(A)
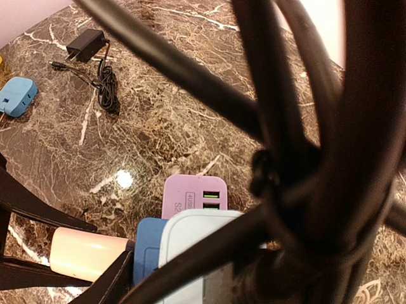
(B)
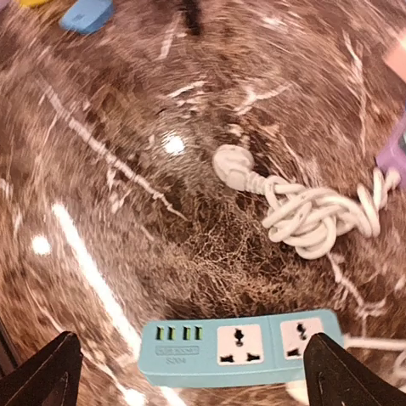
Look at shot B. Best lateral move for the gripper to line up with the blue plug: left.
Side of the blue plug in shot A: left.
